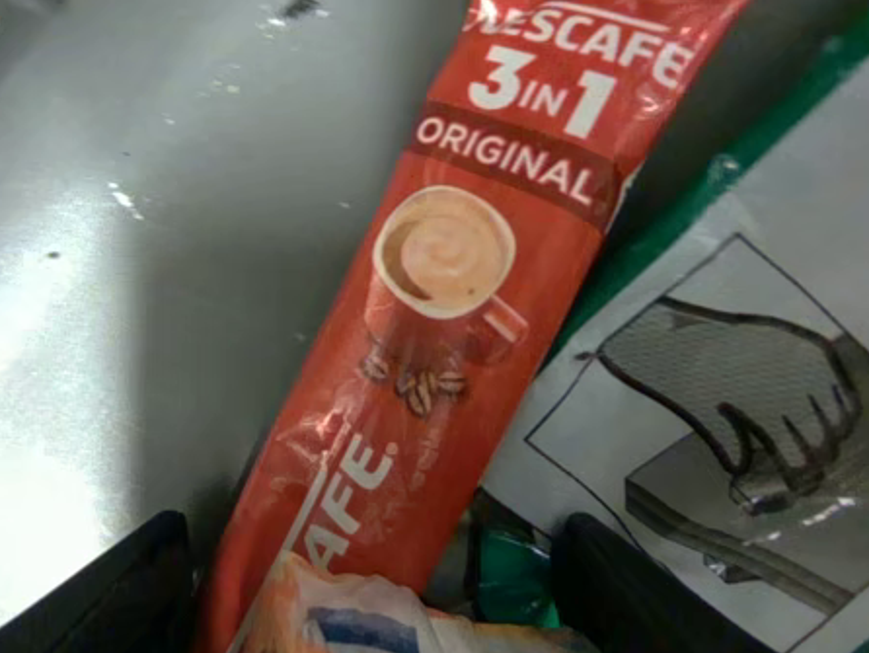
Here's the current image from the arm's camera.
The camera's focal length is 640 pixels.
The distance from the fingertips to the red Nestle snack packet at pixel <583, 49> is 0.075 m.
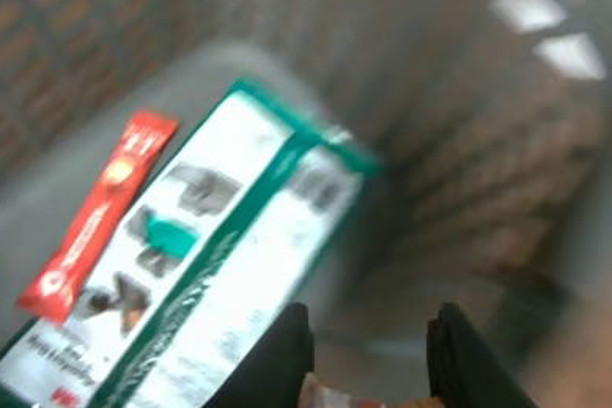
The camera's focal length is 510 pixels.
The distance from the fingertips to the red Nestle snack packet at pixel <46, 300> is 0.322 m.
